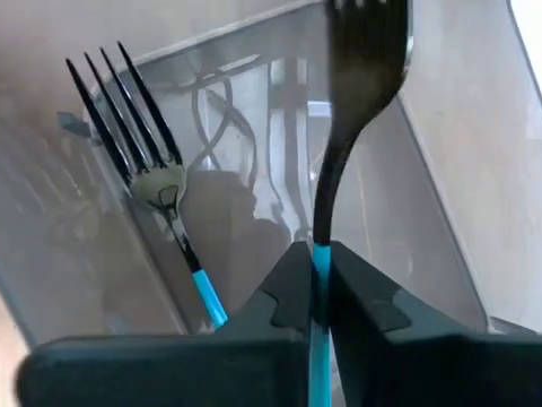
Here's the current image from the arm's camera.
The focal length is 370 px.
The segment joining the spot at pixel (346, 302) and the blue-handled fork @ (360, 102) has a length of 0.044 m.
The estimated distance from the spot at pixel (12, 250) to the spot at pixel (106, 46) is 0.082 m.
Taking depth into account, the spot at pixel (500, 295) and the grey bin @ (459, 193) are 0.053 m apart.
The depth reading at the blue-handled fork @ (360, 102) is 0.082 m.
